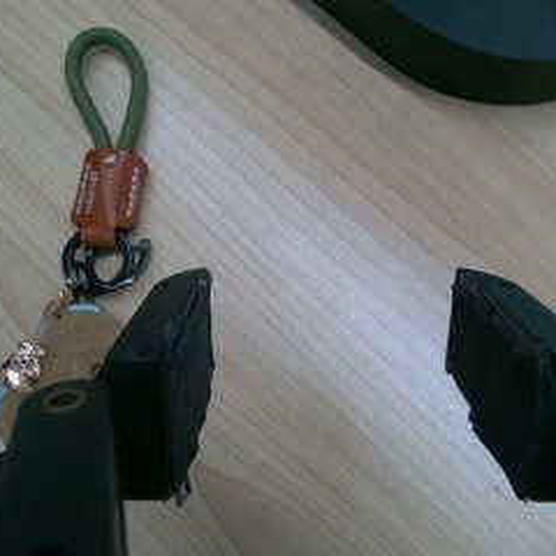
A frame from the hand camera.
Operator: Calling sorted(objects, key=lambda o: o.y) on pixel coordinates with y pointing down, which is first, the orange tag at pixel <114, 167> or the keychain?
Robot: The orange tag
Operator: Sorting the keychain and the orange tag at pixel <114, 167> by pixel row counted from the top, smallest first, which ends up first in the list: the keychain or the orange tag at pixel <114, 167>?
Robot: The orange tag
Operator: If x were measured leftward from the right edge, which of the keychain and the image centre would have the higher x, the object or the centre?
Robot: The object
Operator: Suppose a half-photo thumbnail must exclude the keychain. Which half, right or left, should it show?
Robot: Right
